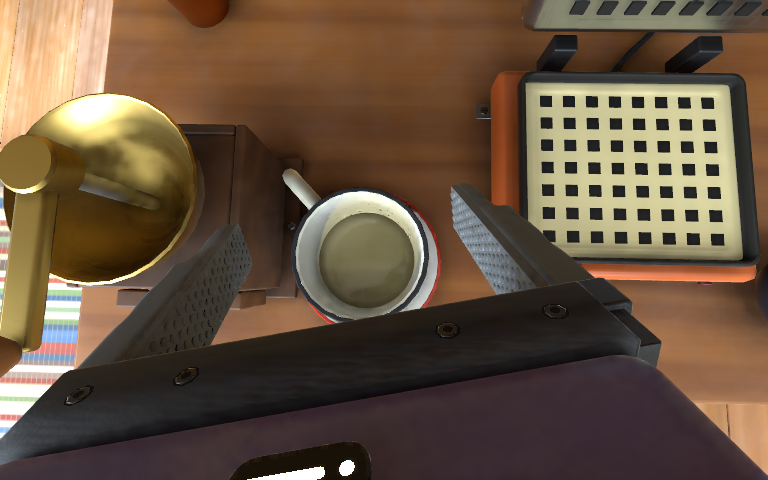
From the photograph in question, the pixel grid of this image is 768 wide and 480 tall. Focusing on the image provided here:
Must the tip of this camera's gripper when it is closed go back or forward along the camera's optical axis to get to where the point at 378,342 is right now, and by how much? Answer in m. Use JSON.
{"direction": "back", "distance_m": 0.116}

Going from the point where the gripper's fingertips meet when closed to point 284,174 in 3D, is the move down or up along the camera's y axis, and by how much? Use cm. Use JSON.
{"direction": "up", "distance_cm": 4.2}

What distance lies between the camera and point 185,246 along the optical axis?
0.827 feet

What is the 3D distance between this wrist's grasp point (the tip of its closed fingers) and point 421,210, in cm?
18.7

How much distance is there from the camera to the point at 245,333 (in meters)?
0.353

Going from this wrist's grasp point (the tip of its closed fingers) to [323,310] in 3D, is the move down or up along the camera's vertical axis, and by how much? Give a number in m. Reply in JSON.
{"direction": "down", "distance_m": 0.054}

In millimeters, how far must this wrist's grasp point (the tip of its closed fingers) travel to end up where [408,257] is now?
137

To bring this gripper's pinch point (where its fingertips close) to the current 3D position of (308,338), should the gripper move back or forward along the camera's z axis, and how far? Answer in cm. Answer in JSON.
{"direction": "back", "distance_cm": 11.2}

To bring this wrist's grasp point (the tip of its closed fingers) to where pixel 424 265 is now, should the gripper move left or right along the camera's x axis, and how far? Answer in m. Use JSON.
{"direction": "right", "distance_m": 0.045}

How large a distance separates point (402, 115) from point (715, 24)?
256 mm

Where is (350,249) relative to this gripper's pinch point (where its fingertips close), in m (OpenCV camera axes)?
(-0.012, 0.016, 0.131)

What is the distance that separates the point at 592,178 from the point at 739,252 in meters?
0.133

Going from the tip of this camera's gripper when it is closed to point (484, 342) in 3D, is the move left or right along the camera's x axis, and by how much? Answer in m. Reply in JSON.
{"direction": "right", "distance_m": 0.036}

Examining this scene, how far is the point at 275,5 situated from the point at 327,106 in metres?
0.128

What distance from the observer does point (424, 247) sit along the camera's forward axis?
0.796 ft

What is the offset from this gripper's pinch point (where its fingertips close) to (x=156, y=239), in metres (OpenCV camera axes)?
(-0.134, 0.007, 0.055)

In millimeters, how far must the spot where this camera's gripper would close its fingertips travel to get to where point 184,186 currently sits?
135

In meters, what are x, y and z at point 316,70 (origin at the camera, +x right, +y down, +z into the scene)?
(-0.071, -0.178, 0.380)

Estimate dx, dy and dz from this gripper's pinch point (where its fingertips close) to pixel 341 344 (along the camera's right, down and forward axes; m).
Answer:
(0.010, 0.027, -0.115)

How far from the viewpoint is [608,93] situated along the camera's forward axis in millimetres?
318
